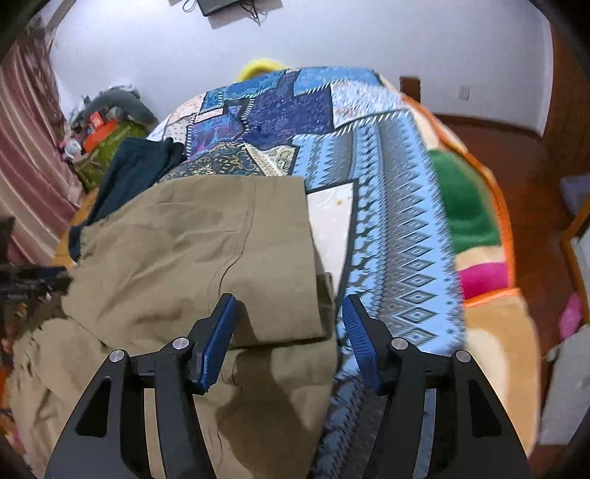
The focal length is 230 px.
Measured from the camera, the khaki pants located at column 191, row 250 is one hundred eighty-nine millimetres away.
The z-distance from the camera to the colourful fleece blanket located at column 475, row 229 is one hundred fifty millimetres.
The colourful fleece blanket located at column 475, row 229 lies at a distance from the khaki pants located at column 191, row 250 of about two hundred fifty-four millimetres.
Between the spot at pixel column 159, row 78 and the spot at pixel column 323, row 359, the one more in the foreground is the spot at pixel column 323, row 359.
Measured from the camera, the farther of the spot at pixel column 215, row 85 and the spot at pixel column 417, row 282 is the spot at pixel column 215, row 85.
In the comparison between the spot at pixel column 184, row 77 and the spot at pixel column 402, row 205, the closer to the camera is the spot at pixel column 402, row 205.
